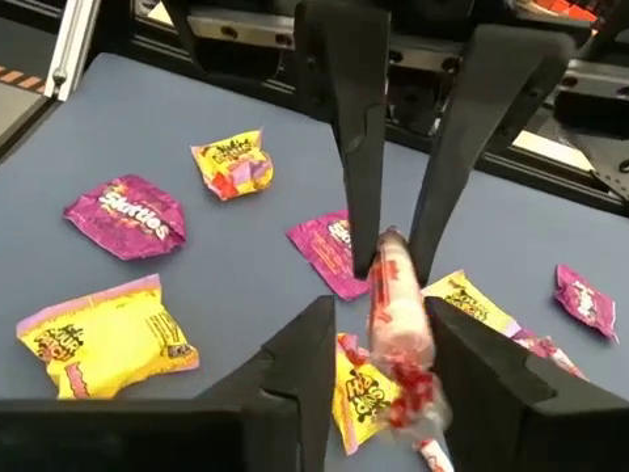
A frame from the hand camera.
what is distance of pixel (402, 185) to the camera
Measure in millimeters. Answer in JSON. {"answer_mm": 468}
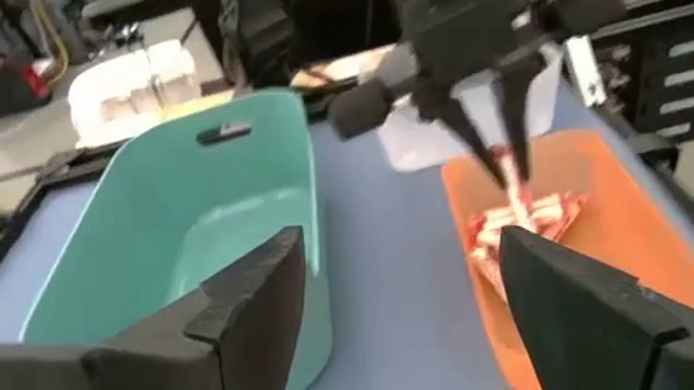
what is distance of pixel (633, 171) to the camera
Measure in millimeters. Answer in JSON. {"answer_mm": 401}
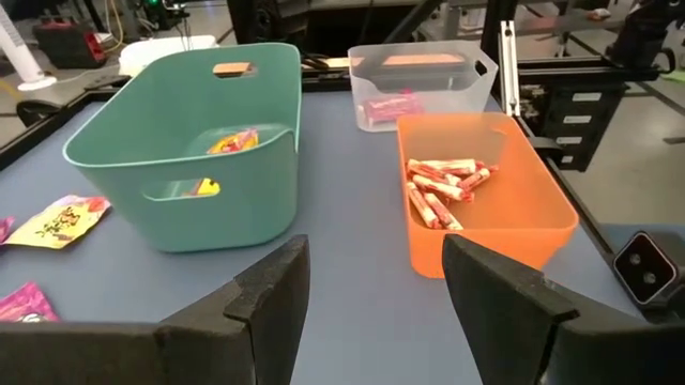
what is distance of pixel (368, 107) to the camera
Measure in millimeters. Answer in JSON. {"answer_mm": 478}
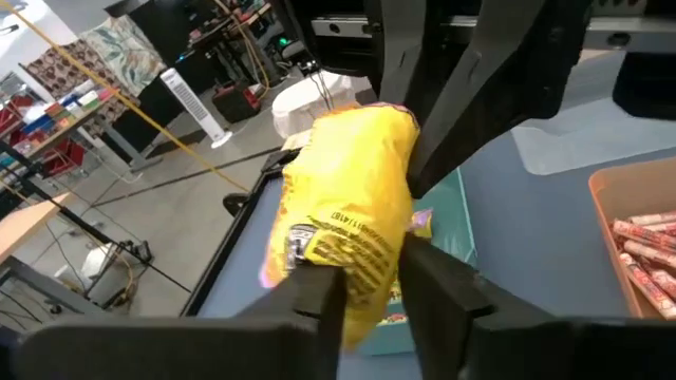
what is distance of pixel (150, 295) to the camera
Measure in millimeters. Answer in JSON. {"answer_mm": 2401}
